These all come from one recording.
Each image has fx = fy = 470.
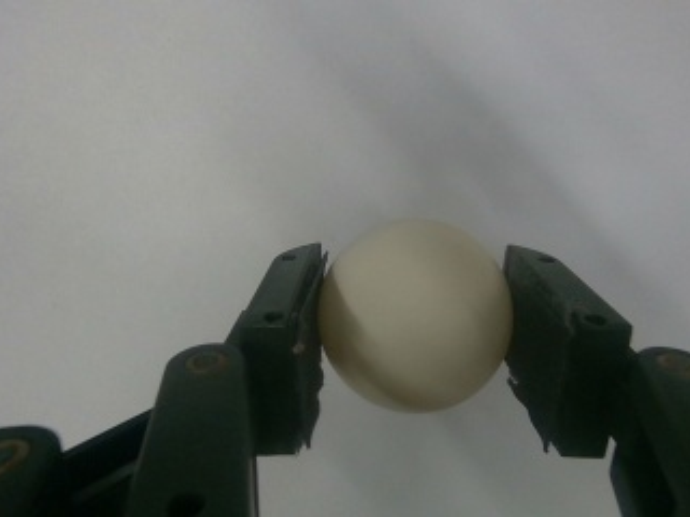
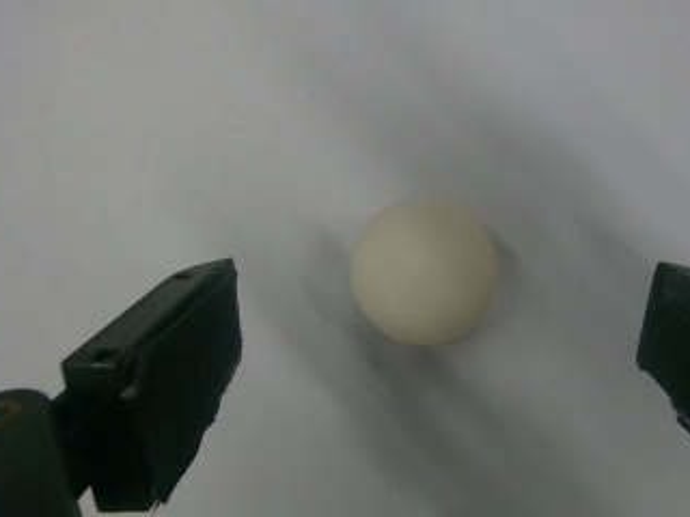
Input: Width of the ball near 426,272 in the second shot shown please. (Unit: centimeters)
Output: around 4.0 cm
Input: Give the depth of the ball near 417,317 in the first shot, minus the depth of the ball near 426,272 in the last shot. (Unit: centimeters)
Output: -3.0 cm
